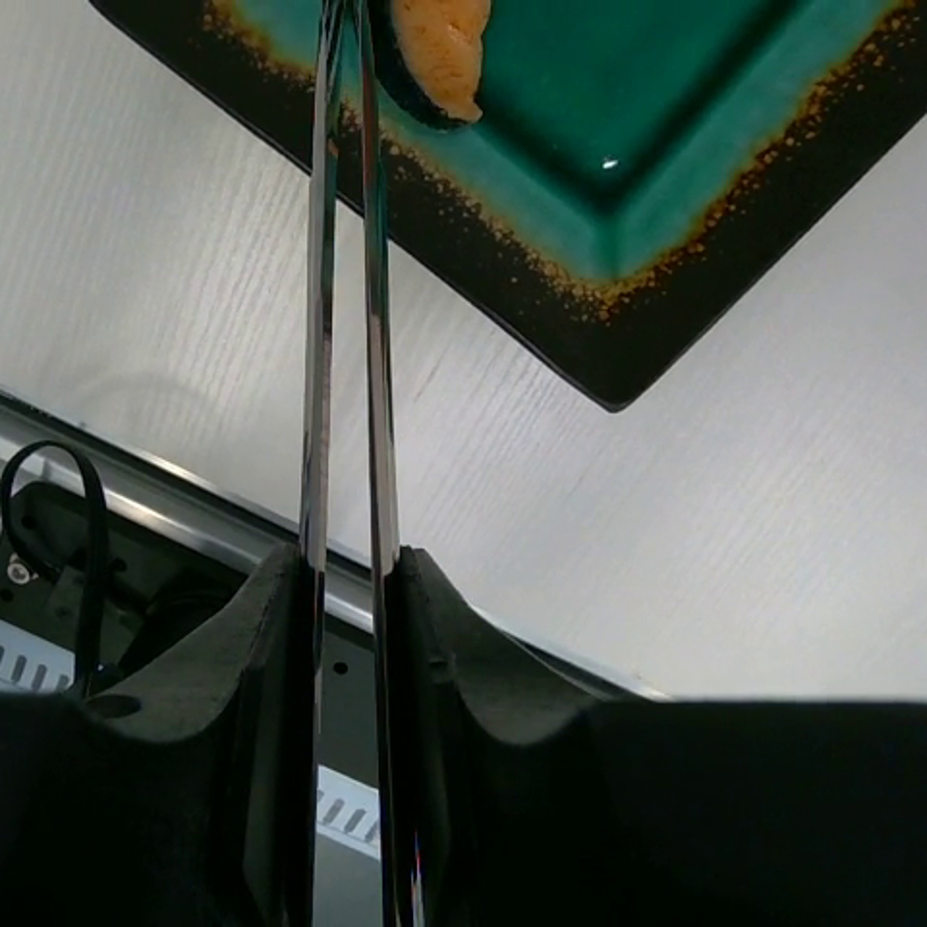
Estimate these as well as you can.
If the goal is clearance from the tray at (657, 145), is the correct sideways move for the gripper right or left?

left

To back the gripper away from the food at (429, 39) along the image's horizontal axis, should it move left or right?

left

Along the gripper's pointing axis, does a displacement of 26cm bring the fingertips beyond the plane level with the food at (429, 39)?

yep

If the gripper moves 30cm straight forward, do its fingertips overshoot the position level with the tray at (657, 145)?

yep

